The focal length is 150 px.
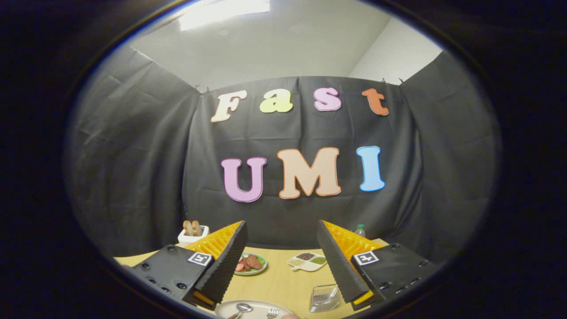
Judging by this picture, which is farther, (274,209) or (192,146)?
(192,146)

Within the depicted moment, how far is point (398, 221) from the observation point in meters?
0.628

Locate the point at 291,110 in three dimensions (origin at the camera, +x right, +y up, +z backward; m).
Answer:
(0.035, 0.388, -0.849)

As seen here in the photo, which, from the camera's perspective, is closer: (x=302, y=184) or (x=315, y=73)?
(x=302, y=184)

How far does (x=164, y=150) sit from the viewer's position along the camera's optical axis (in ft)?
2.522

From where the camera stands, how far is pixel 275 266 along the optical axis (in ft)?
1.653

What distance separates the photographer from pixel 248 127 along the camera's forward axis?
0.871 m

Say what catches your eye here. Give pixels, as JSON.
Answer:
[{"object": "metal spoon", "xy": [242, 308]}, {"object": "pale wooden table", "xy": [279, 284]}]

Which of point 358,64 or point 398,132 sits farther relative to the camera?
point 358,64

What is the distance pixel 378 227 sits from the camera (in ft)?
2.145

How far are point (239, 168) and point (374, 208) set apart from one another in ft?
2.732

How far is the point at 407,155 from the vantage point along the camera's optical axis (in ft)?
2.186

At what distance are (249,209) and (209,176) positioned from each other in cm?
36.1

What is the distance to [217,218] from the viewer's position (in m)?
0.807

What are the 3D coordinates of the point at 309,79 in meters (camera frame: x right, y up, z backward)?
(0.172, 0.727, -0.889)

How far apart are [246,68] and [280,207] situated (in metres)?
1.784

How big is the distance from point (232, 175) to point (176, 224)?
2.221ft

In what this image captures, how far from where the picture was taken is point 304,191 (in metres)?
0.765
